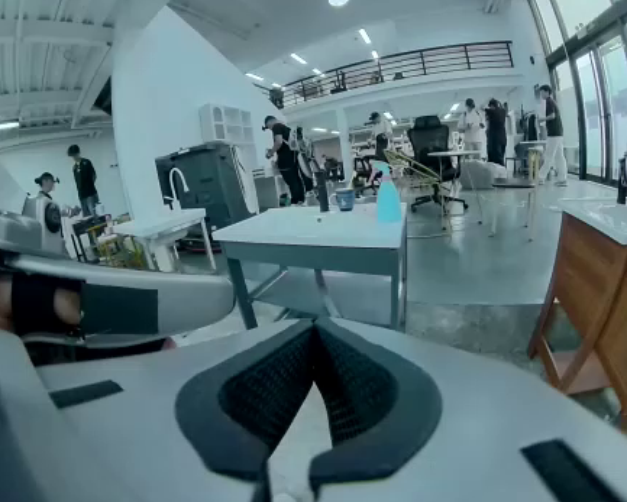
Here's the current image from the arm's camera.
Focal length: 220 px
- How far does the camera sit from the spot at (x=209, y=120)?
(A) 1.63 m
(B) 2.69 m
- B
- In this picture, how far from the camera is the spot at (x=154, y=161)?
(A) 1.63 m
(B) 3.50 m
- A
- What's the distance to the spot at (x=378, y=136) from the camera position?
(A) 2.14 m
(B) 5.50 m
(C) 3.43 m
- C
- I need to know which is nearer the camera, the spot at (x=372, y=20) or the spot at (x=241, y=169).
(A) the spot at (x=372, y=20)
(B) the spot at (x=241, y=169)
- B
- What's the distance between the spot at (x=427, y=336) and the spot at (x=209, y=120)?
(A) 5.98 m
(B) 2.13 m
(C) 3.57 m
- C
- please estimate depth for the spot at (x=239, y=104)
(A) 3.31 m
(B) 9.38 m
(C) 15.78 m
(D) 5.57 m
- A
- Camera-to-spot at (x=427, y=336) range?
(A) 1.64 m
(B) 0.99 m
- B
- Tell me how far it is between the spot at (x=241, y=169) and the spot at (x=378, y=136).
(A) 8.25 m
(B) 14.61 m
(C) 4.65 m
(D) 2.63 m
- D
